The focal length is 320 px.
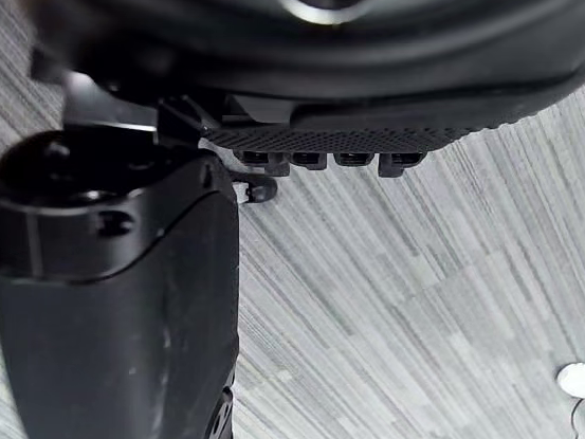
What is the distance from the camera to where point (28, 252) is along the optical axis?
3.9 cm

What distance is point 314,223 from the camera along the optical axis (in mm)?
718

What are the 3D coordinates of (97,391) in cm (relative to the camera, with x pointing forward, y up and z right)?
(4.5, -2.4, -2.7)

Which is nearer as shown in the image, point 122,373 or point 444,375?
point 122,373

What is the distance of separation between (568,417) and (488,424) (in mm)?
254

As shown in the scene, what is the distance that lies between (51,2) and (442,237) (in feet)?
2.585

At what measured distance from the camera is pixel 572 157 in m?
0.669

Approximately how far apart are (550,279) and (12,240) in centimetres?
99.9

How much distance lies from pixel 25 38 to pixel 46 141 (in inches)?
29.69

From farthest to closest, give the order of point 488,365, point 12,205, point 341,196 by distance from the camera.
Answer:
point 488,365, point 341,196, point 12,205

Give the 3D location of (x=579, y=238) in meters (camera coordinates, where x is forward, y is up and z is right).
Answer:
(0.727, -0.045, 0.679)

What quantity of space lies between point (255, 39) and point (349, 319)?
822mm

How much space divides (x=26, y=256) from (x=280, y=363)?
894mm

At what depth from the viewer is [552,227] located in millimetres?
720

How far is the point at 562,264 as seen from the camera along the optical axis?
748 mm

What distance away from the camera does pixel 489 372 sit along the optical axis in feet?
2.791

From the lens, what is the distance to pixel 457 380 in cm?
85.9

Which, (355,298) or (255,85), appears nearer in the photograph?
(255,85)

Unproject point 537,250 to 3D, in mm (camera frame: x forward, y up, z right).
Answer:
(738, -73, 586)

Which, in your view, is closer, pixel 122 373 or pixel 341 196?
pixel 122 373

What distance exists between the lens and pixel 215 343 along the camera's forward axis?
0.062 metres

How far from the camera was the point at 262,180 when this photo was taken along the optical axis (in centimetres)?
64.9

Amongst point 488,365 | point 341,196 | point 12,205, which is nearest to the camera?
point 12,205
